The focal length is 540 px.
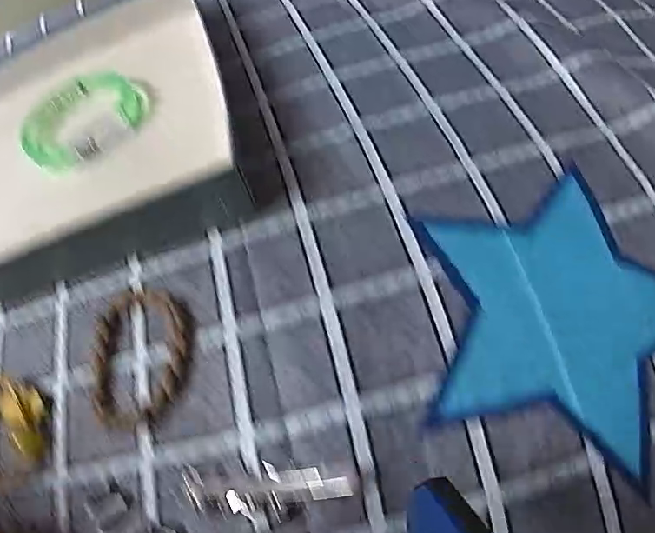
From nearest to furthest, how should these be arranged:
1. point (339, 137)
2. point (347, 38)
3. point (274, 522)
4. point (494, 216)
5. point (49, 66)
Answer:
point (274, 522), point (494, 216), point (339, 137), point (347, 38), point (49, 66)

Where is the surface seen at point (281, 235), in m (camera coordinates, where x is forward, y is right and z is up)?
(0.224, -0.019, 0.013)

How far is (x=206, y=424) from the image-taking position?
7.25 inches

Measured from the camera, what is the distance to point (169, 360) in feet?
0.65

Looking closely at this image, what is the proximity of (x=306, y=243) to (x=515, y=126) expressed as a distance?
117mm

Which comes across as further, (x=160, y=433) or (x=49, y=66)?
(x=49, y=66)

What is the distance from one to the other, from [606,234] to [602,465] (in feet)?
0.30

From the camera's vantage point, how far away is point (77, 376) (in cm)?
20.3

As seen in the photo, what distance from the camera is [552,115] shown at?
239 mm

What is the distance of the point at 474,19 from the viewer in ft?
0.94

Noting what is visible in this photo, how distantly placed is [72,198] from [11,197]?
49 millimetres

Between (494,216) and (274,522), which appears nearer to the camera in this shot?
(274,522)

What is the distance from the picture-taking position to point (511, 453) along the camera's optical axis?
16.4 cm

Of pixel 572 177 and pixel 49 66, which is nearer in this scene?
pixel 572 177

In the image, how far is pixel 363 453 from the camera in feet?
0.56

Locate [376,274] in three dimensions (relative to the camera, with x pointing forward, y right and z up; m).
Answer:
(0.208, 0.019, -0.003)

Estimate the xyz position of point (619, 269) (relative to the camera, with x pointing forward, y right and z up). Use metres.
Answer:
(0.192, 0.119, 0.003)

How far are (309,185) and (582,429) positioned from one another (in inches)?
5.88

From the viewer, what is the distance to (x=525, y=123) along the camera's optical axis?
0.24m

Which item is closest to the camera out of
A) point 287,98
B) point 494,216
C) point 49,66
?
point 494,216

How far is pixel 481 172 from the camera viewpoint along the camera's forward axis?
22.6 centimetres

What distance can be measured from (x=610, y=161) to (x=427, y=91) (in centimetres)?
9.6

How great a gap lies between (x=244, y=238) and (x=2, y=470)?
14.6cm
